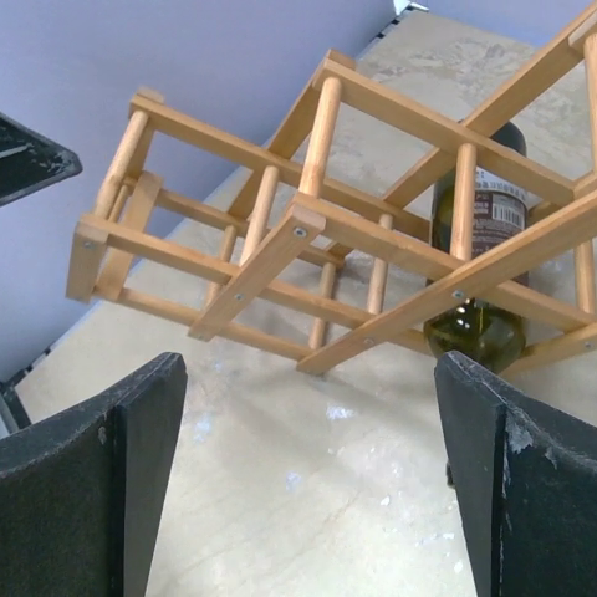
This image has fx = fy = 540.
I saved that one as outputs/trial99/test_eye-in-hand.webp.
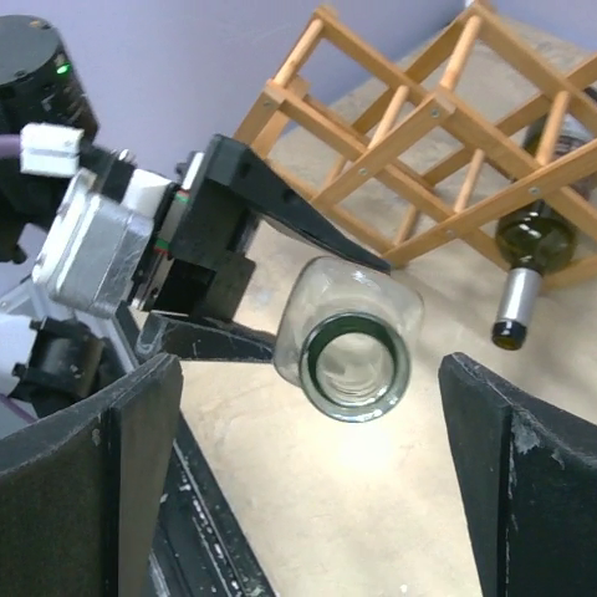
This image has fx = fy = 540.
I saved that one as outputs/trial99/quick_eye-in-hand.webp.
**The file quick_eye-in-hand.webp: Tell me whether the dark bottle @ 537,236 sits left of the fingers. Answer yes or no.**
no

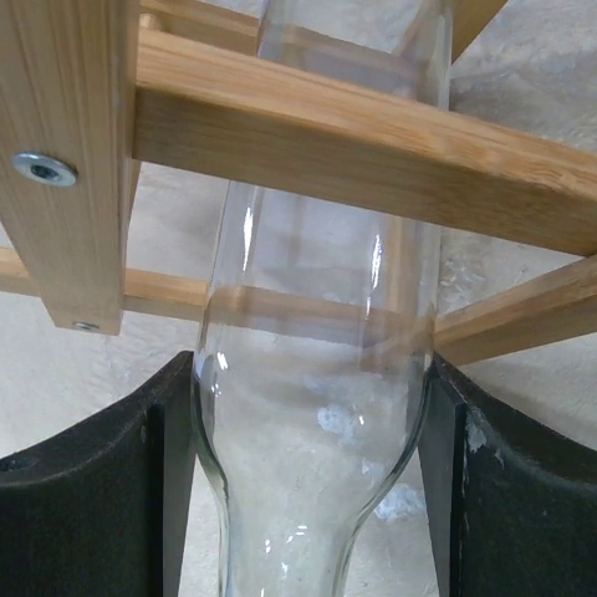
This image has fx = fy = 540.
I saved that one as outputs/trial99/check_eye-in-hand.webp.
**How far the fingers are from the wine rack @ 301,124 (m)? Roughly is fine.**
Around 0.09 metres to the wine rack @ 301,124.

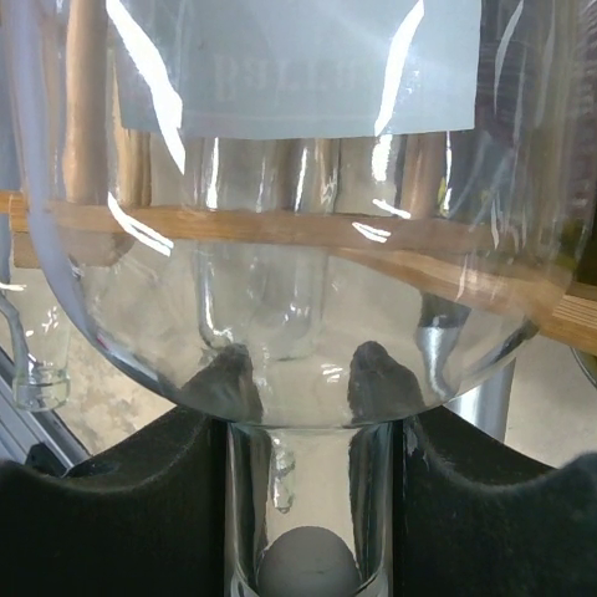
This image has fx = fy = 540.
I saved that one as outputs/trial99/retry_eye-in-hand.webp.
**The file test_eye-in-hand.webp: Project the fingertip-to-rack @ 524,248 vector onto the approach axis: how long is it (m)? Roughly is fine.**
About 0.11 metres along the axis.

